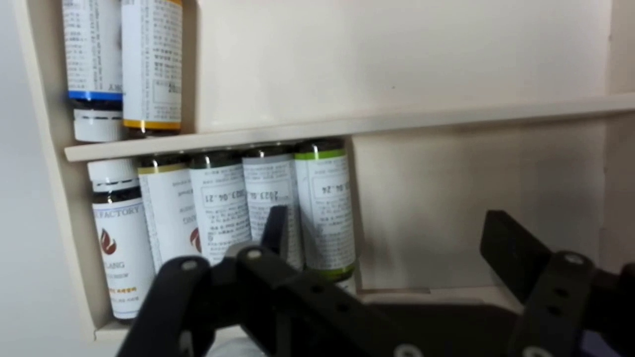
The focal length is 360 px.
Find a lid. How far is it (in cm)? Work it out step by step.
Pixel: (115, 170)
Edges: (89, 173), (136, 168)
Size in pixels = sqrt((136 - 89)^2 + (173 - 168)^2) = 47 px
Physical size: about 2.1 cm
Depth = focal length * physical size / size in pixels = 360 * 2.1 / 47 = 16.1 cm
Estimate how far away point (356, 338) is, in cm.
7.3
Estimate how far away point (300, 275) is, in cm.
9.8
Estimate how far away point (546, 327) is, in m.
0.078
